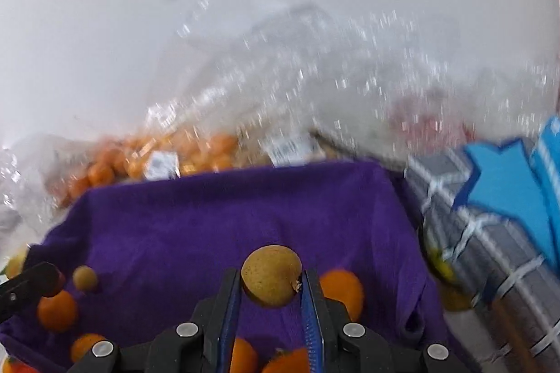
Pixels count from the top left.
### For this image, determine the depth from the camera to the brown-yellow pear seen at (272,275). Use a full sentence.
The brown-yellow pear seen at (272,275) is at a depth of 11.1 cm.

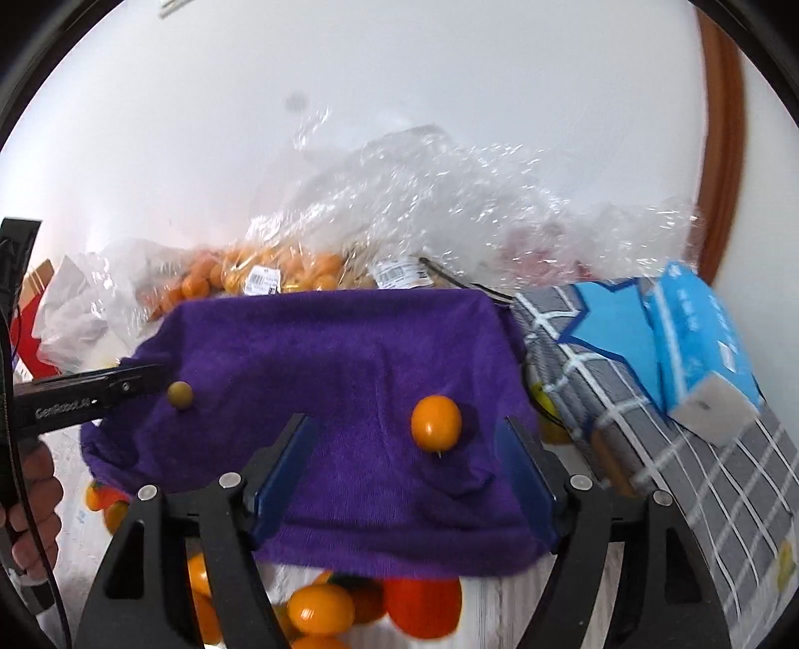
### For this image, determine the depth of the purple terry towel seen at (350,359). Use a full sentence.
The purple terry towel seen at (350,359) is at a depth of 25.3 cm.

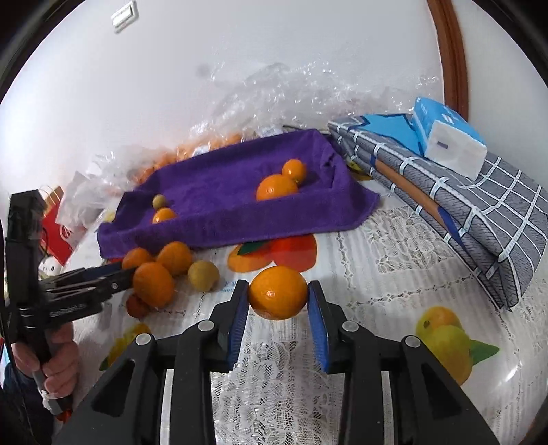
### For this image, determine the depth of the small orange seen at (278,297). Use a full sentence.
The small orange seen at (278,297) is at a depth of 9.8 cm.

